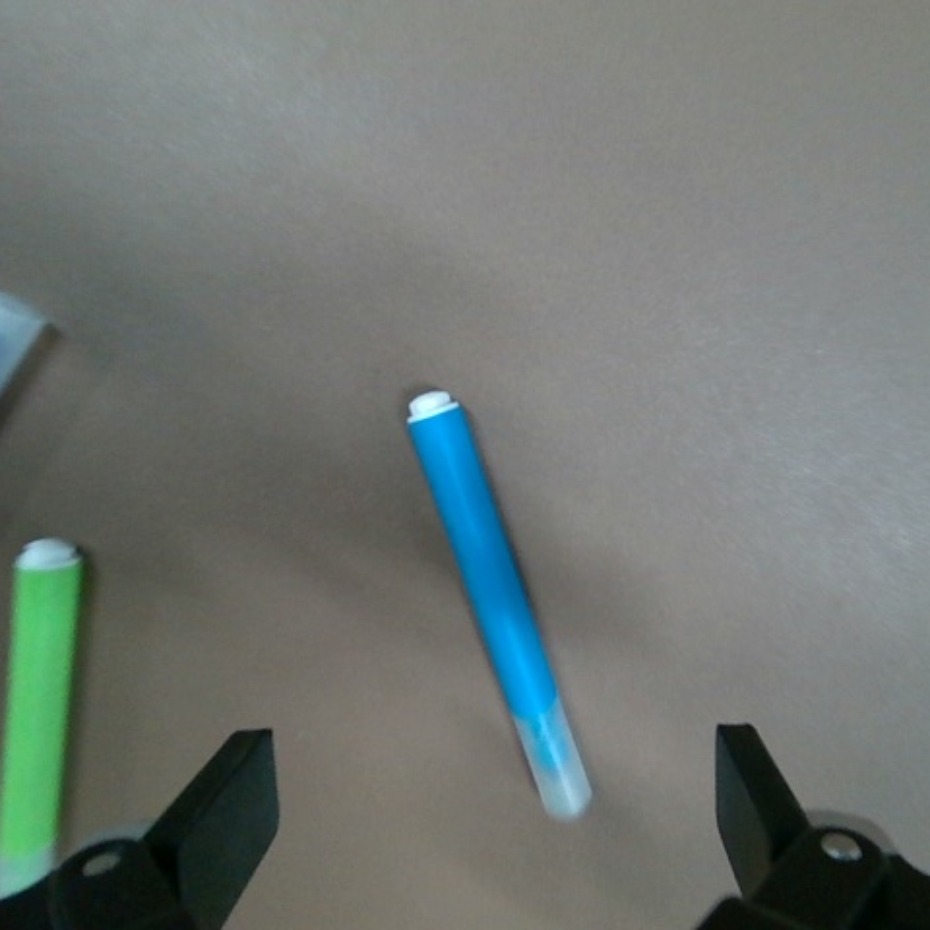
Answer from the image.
[request] how far to strafe and how far to raise or lower to aim at the blue marker at pixel [493, 582]
Answer in cm.
[reply] Left 0.4 cm / up 2.1 cm.
[request] find the forward offset of the blue marker at pixel [493, 582] from the fingertips along the gripper's axis
Answer in cm.
[reply] 5.3 cm.
